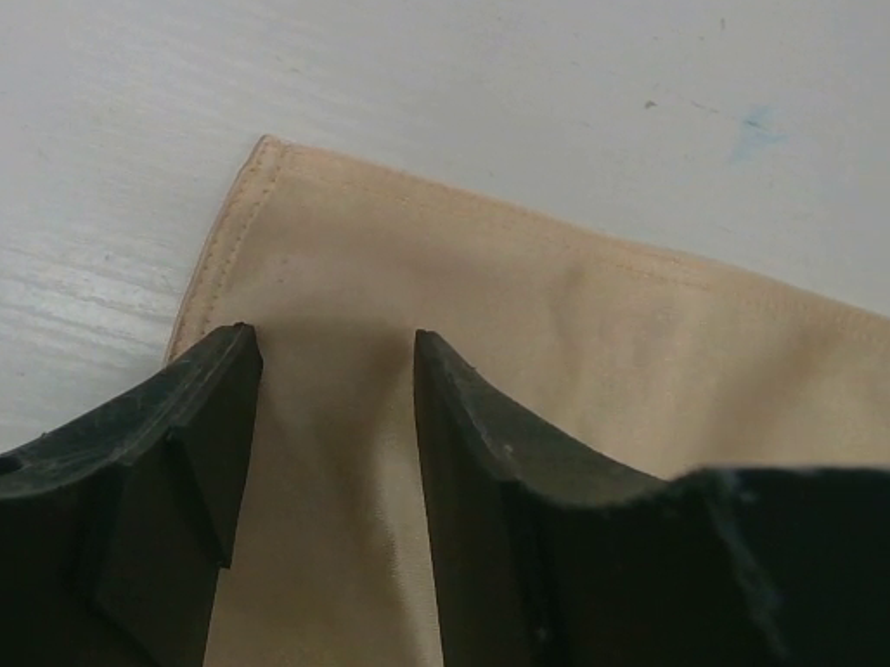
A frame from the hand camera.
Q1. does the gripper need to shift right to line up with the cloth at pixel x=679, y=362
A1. yes

